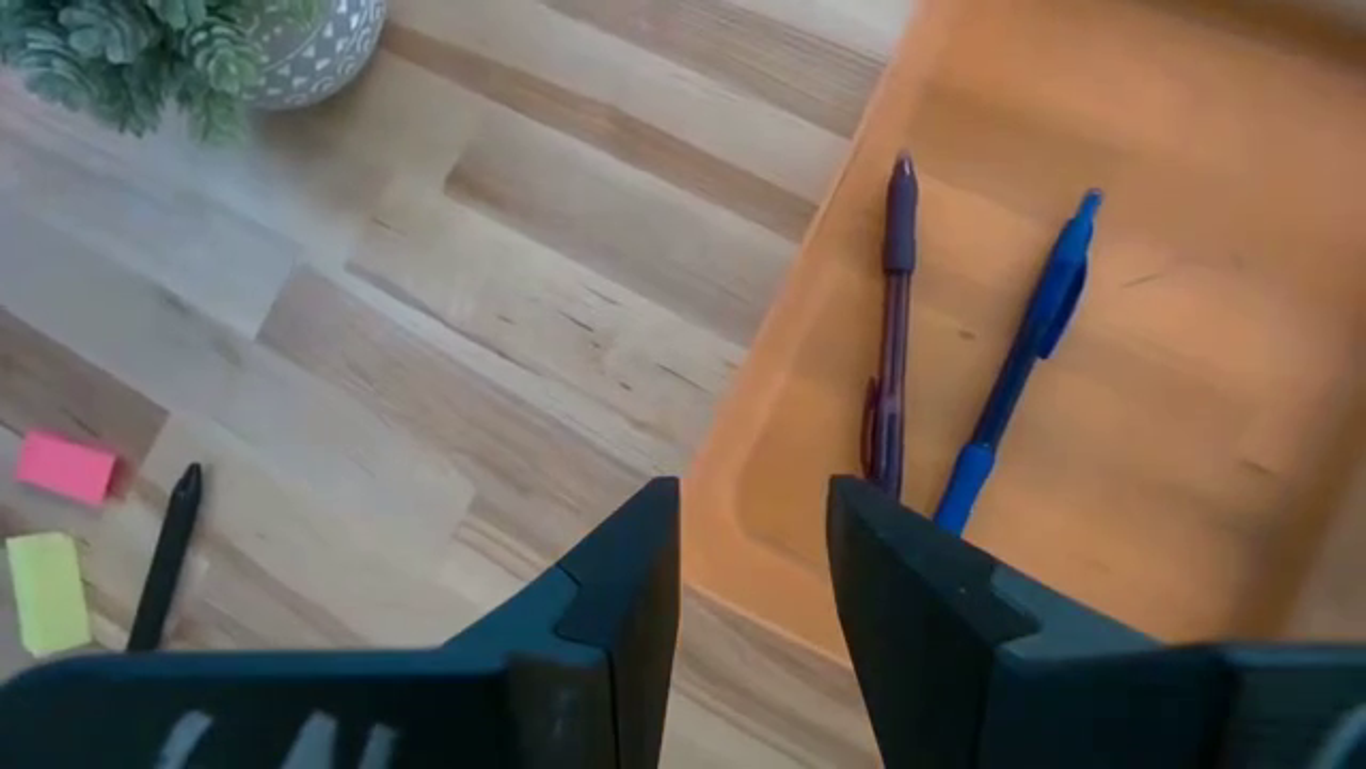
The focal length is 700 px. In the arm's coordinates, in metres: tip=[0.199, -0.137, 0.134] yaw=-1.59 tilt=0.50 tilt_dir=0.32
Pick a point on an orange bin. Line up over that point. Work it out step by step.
Orange bin: at (1196, 236)
Spot straight below the gripper: (798, 483)
Error right in the image ≈ 0.140 m
Error up in the image ≈ 0.087 m
Image right, in the arm's axes = (cos(yaw), sin(yaw)) = (cos(-1.59), sin(-1.59)) = (-0.019, -1.000)
Image up, in the arm's axes = (-sin(yaw), cos(yaw)) = (1.000, -0.019)
Move = error right · image right + error up · image up = 0.140 · (-0.019, -1.000) + 0.087 · (1.000, -0.019) = (0.084, -0.142) m
Goal = tip + move = (0.199, -0.137) + (0.084, -0.142) = (0.283, -0.279) m
Length of the move = √(0.084² + (-0.142)²) = 0.165 m
Lined up to begin with (within 0.02 m)? 0.165 ≥ 0.02, so no
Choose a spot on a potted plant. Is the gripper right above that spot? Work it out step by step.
Potted plant: at (193, 43)
Spot straight below the gripper: (798, 483)
Error right in the image ≈ -0.174 m
Error up in the image ≈ 0.130 m
Image right, in the arm's axes = (cos(yaw), sin(yaw)) = (cos(-1.59), sin(-1.59)) = (-0.019, -1.000)
Image up, in the arm's axes = (-sin(yaw), cos(yaw)) = (1.000, -0.019)
Move = error right · image right + error up · image up = -0.174 · (-0.019, -1.000) + 0.130 · (1.000, -0.019) = (0.133, 0.172) m
Goal = tip + move = (0.199, -0.137) + (0.133, 0.172) = (0.332, 0.035) m
Length of the move = √(0.133² + 0.172²) = 0.217 m
Lined up (within 0.02 m)? 0.217 ≥ 0.02, so no
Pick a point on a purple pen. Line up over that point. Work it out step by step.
Purple pen: at (891, 321)
Spot straight below the gripper: (798, 483)
Error right in the image ≈ 0.034 m
Error up in the image ≈ 0.058 m
Image right, in the arm's axes = (cos(yaw), sin(yaw)) = (cos(-1.59), sin(-1.59)) = (-0.019, -1.000)
Image up, in the arm's axes = (-sin(yaw), cos(yaw)) = (1.000, -0.019)
Move = error right · image right + error up · image up = 0.034 · (-0.019, -1.000) + 0.058 · (1.000, -0.019) = (0.057, -0.035) m
Goal = tip + move = (0.199, -0.137) + (0.057, -0.035) = (0.256, -0.172) m
Length of the move = √(0.057² + (-0.035)²) = 0.067 m
Lined up to begin with (within 0.02 m)? 0.067 ≥ 0.02, so no
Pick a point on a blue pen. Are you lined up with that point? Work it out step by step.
Blue pen: at (1025, 351)
Spot straight below the gripper: (798, 483)
Error right in the image ≈ 0.080 m
Error up in the image ≈ 0.046 m
Image right, in the arm's axes = (cos(yaw), sin(yaw)) = (cos(-1.59), sin(-1.59)) = (-0.019, -1.000)
Image up, in the arm's axes = (-sin(yaw), cos(yaw)) = (1.000, -0.019)
Move = error right · image right + error up · image up = 0.080 · (-0.019, -1.000) + 0.046 · (1.000, -0.019) = (0.044, -0.081) m
Goal = tip + move = (0.199, -0.137) + (0.044, -0.081) = (0.243, -0.218) m
Length of the move = √(0.044² + (-0.081)²) = 0.092 m
Lined up (within 0.02 m)? 0.092 ≥ 0.02, so no
